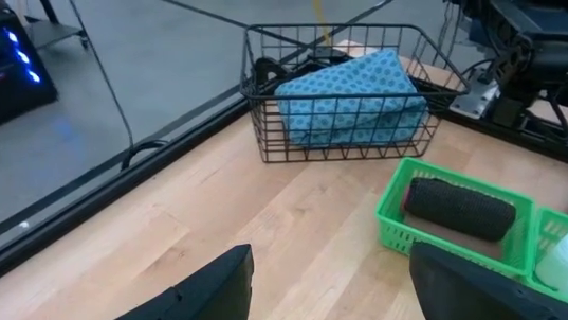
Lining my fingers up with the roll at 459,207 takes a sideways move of 0.16 metres to the right.
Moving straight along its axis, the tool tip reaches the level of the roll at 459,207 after 0.24 metres.
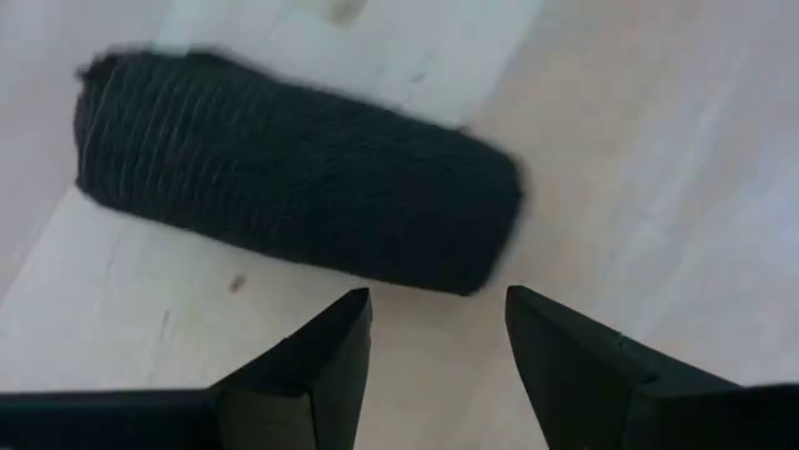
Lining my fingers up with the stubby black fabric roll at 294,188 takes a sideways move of 0.04 metres to the left.
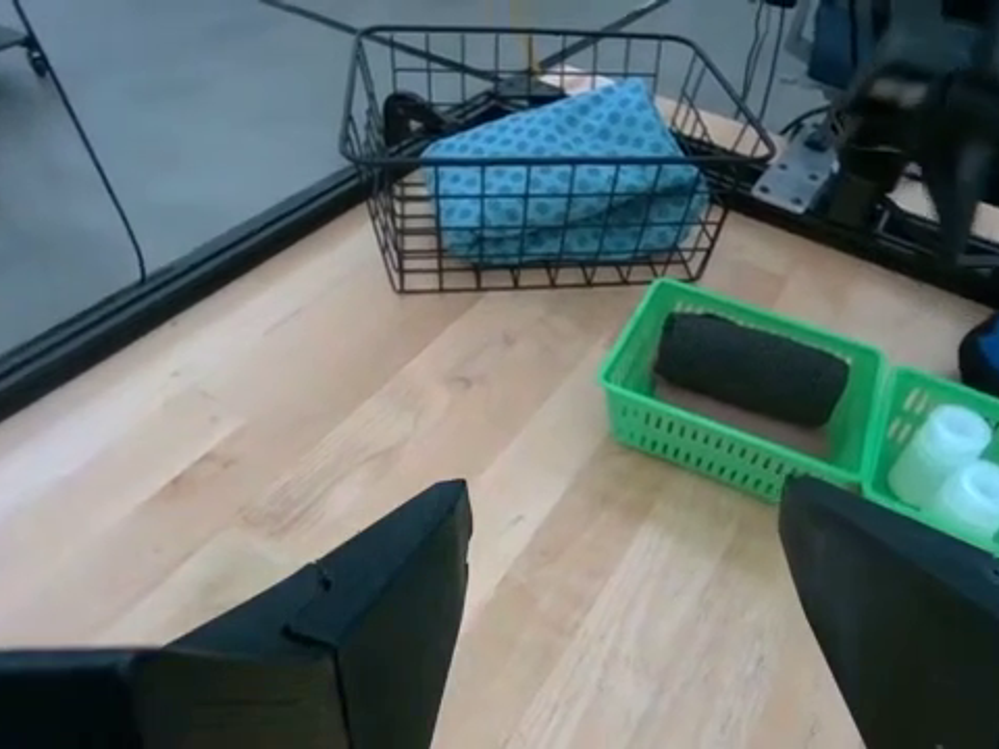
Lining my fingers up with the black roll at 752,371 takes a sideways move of 0.10 metres to the right.
